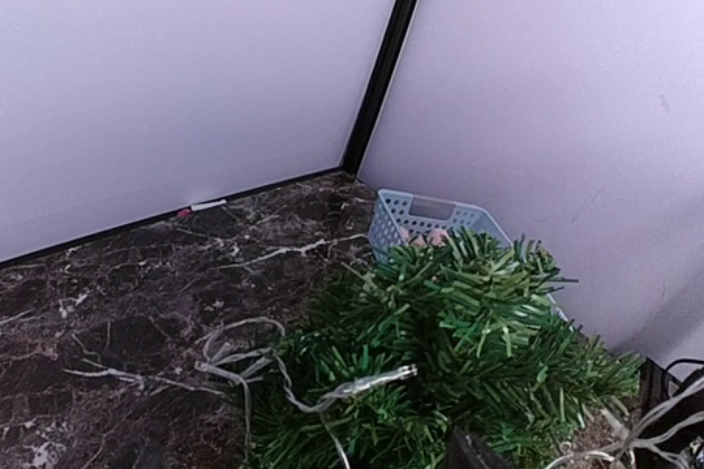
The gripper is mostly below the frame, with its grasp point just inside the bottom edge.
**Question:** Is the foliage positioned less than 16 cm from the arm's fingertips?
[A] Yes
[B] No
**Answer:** A

